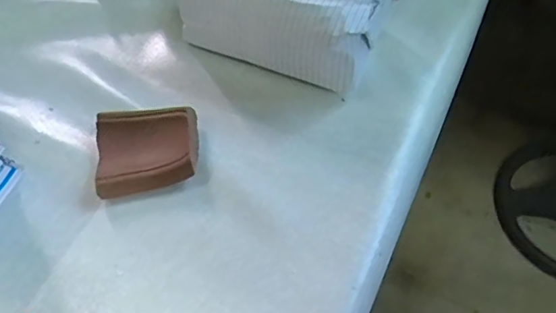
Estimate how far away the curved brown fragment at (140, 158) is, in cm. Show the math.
Edges: (97, 149), (198, 149)
True span ~ 9.1 cm
Span in pixels = 198 - 97 = 101 px
Focal length ~ 510 px
Depth = focal length * true span / span in pixels = 510 * 9.1 / 101 = 46.0 cm
